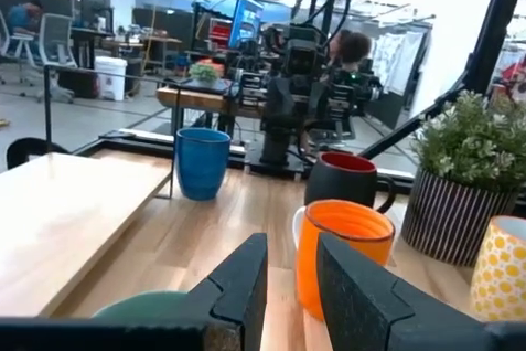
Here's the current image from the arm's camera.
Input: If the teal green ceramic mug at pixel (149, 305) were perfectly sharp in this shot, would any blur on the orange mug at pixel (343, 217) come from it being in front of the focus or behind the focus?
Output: behind the focus
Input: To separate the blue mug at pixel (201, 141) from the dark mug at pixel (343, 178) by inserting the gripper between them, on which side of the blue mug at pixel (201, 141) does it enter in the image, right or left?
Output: right
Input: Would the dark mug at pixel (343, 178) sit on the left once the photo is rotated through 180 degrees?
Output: yes
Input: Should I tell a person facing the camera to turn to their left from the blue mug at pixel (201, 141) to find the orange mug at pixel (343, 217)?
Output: yes
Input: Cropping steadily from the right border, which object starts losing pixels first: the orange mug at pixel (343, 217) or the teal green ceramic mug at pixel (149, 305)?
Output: the orange mug
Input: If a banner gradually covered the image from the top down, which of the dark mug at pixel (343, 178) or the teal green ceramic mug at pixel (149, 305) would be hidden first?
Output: the dark mug
